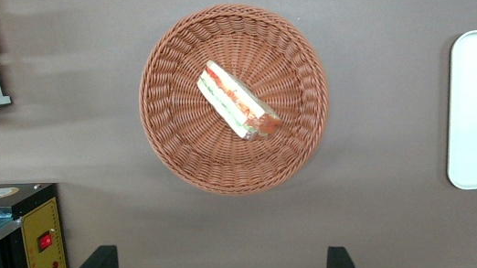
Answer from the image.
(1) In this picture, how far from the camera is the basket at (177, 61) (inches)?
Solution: approximately 22.6 inches
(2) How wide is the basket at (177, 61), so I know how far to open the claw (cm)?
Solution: approximately 29.1 centimetres
